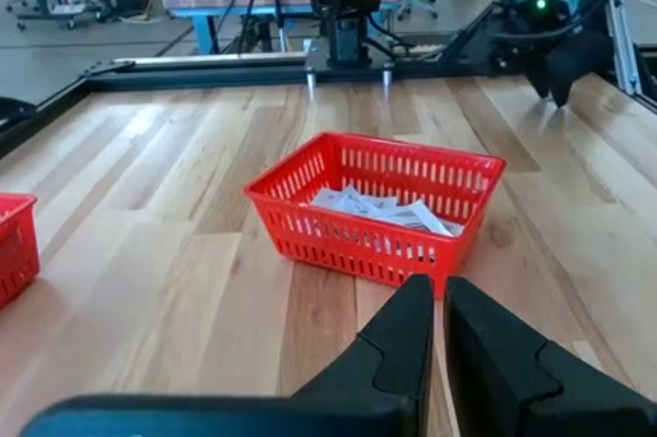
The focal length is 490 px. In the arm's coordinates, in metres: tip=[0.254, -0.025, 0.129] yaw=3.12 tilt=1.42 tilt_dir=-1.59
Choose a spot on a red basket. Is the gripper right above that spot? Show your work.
Red basket: pixel (381, 251)
Where the gripper would land: below the picture
Gap right in the picture ≈ -0.025 m
Gap up in the picture ≈ 0.168 m
Picture right, in the arm's axes = (cos(yaw), sin(yaw)) = (cos(3.12), sin(3.12)) = (-1.000, 0.022)
Picture up, in the arm's axes = (-sin(yaw), cos(yaw)) = (-0.022, -1.000)
Move = gap right * picture right + gap up * picture up = -0.025 * (-1.000, 0.022) + 0.168 * (-0.022, -1.000) = (0.021, -0.169) m
Target = tip + move = (0.254, -0.025) + (0.021, -0.169) = (0.275, -0.194) m
Distance to move = sqrt(0.021^2 + (-0.169)^2) = 0.170 m
Lined up (within 0.02 m)? 0.170 >= 0.02, so no
